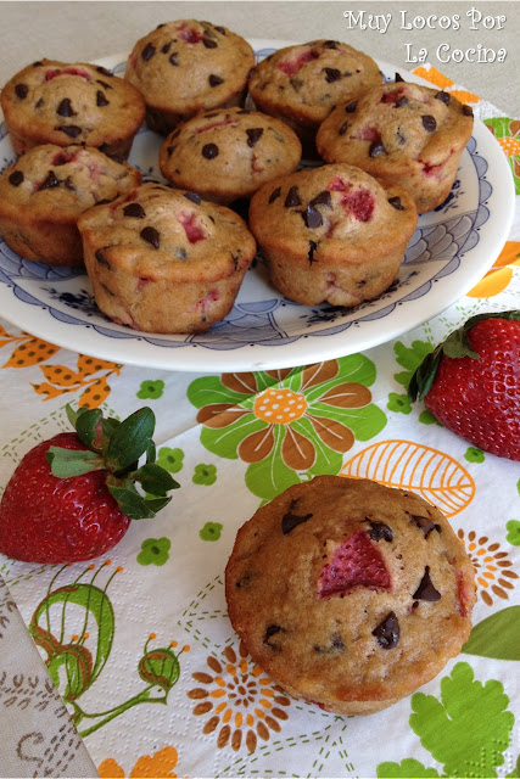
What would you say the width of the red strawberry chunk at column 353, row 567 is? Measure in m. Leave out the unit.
0.019
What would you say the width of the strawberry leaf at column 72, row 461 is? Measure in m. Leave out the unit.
0.008
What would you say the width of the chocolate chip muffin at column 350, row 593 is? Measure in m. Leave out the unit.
0.069
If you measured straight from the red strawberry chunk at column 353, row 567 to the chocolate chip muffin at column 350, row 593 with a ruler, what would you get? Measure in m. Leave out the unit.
0.008
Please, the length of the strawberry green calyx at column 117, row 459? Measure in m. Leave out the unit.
0.040
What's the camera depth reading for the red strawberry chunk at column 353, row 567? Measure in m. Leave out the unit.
0.300
